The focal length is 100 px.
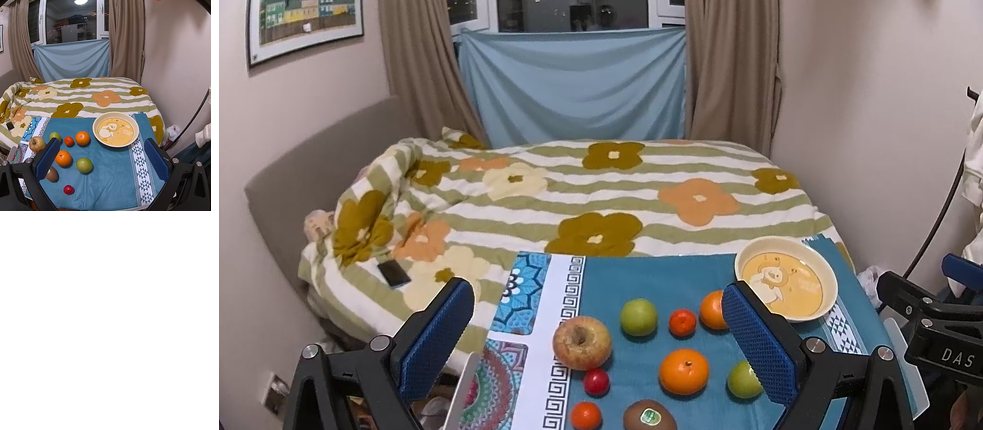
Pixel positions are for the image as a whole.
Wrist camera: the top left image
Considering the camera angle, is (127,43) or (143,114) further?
(127,43)

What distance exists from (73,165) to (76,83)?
109.2cm

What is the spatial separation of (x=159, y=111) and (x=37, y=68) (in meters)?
1.982

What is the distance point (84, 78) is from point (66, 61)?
511 mm

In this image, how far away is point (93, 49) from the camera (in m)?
1.407

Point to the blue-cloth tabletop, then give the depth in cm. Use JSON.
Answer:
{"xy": [111, 175], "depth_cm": 27.6}

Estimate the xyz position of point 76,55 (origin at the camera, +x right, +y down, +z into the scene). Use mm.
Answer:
(-462, -815, 1422)

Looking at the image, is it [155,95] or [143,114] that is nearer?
[143,114]

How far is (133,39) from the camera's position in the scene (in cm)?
120.8

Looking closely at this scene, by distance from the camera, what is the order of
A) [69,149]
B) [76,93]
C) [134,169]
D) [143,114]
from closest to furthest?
[134,169]
[69,149]
[143,114]
[76,93]

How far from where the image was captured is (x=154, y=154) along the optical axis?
0.268 feet

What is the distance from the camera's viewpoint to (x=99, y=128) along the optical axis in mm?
439

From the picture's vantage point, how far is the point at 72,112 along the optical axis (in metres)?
0.815

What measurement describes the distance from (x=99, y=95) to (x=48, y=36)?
53.89 inches

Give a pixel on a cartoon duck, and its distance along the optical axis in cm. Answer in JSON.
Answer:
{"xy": [115, 129], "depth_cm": 44.1}

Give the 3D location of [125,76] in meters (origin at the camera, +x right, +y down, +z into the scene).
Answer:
(0.333, -0.491, 1.596)

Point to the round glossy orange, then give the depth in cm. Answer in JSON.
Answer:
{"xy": [63, 158], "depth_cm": 27.6}

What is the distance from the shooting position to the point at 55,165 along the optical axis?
286mm

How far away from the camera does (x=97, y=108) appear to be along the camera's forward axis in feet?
2.861

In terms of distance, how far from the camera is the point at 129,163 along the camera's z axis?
0.311 metres
